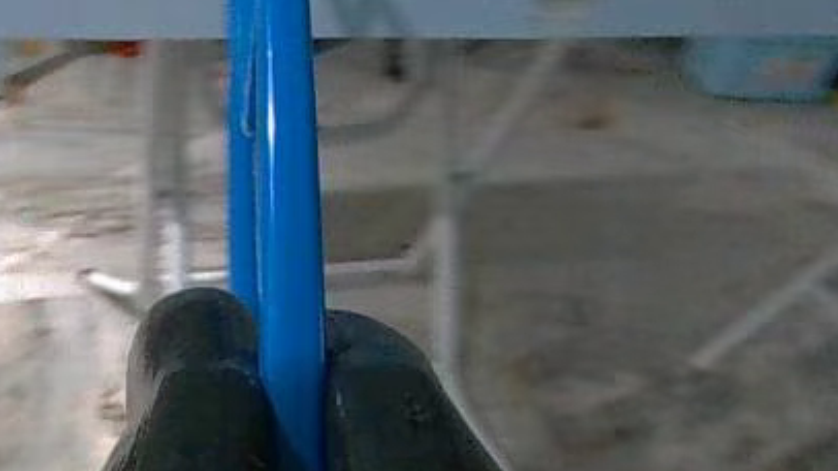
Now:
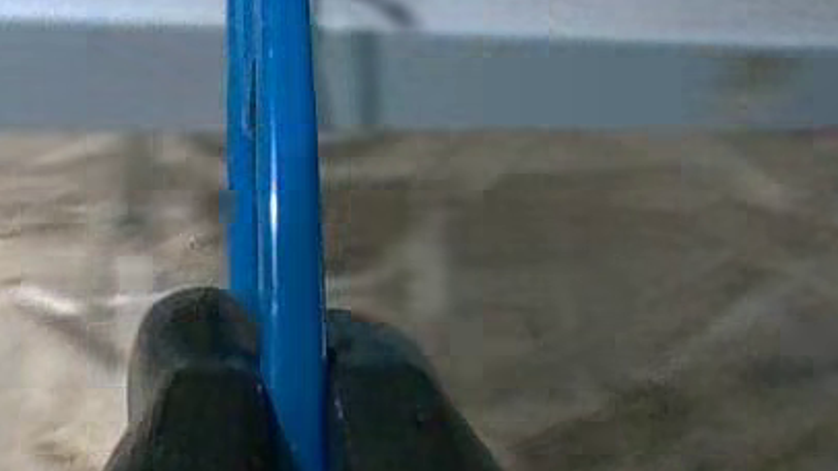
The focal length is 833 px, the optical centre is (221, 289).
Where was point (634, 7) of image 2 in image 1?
out of view
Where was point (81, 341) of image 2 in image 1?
hidden
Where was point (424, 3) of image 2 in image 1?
out of view
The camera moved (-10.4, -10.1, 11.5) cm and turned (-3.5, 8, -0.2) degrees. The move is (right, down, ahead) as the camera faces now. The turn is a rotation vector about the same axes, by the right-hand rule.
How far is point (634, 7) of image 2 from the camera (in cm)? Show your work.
Match in image 1: out of view, so can't triangulate
Depth: about 36.3 cm
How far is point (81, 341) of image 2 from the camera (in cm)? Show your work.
Match in image 1: hidden, so can't triangulate
Depth: about 115.8 cm
